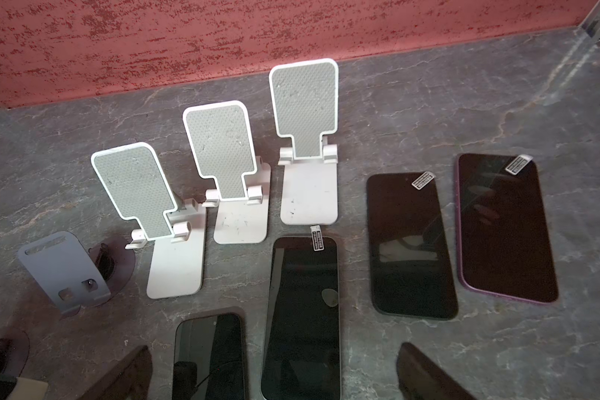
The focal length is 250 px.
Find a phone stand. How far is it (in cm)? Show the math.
Position in the image: (131, 180)
Edges: (131, 144), (191, 294)
Apparent size = √((191 − 131)² + (294 − 144)²) = 162 px
Actual size ≈ 15.7 cm
Distance = focal length × actual size ÷ apparent size = 250 × 15.7 ÷ 162 = 24.2 cm
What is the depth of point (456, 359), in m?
0.210
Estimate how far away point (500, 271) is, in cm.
22.6
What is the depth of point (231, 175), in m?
0.270
